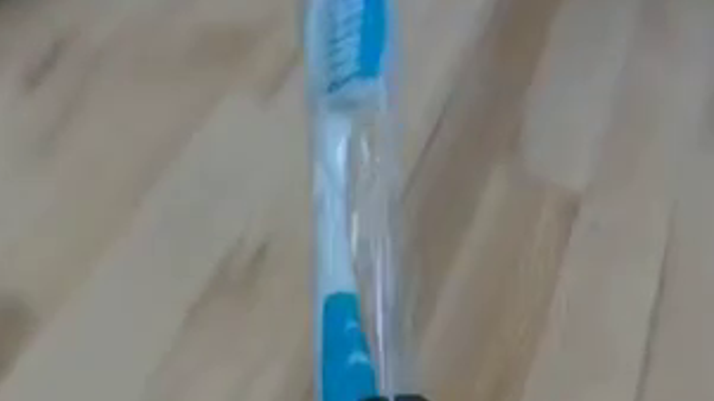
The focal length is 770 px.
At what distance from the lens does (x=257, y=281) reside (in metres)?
0.308

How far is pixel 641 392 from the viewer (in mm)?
312

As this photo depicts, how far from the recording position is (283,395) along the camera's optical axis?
0.913ft

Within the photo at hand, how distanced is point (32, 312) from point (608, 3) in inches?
15.15

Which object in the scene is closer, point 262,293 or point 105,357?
point 105,357

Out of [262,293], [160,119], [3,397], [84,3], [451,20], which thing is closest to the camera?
[3,397]

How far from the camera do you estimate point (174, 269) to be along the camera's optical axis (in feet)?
0.998

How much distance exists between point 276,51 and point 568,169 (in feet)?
0.520

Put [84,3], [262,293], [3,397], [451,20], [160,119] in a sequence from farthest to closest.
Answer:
1. [451,20]
2. [84,3]
3. [160,119]
4. [262,293]
5. [3,397]

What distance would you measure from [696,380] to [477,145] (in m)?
0.147

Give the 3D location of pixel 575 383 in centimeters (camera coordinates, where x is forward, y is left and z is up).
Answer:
(30.8, -8.8, -7.4)

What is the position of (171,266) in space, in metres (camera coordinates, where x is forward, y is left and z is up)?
(0.305, 0.074, -0.027)

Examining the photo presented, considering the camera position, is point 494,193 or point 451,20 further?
point 451,20

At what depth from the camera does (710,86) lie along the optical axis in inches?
18.09

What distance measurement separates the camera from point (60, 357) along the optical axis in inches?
10.61

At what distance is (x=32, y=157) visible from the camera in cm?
32.5

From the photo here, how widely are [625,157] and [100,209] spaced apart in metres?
0.260

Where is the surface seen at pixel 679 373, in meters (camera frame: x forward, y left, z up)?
(0.323, -0.136, -0.073)

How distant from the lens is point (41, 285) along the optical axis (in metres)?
0.287

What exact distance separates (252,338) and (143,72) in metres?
0.152

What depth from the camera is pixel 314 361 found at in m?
0.290

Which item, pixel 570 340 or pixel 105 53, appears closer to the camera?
pixel 570 340

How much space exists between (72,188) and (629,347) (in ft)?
0.803
